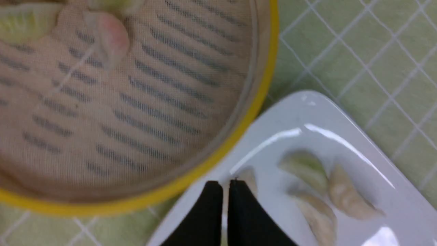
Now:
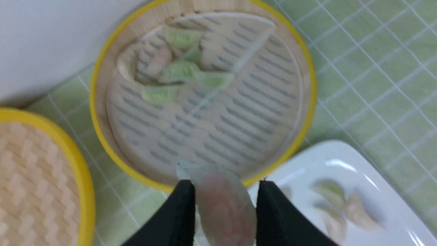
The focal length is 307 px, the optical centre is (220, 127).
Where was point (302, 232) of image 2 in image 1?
on the gripper
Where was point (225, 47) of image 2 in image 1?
out of view
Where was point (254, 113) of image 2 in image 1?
[186, 55]
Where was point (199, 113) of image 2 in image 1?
[99, 57]
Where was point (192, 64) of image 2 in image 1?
out of view
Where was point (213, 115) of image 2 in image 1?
[121, 61]
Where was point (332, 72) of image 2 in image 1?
out of view
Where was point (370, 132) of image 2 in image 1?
[341, 76]
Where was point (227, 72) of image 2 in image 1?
out of view
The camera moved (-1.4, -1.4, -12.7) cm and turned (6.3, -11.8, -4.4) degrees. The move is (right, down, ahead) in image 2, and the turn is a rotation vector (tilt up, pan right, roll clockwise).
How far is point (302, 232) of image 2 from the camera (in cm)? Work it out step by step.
In image 1: it moves with the camera, so can't triangulate
Estimated depth ≈ 8.0 cm
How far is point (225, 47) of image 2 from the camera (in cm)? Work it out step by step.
In image 1: out of view, so can't triangulate
Estimated depth ≈ 40.3 cm
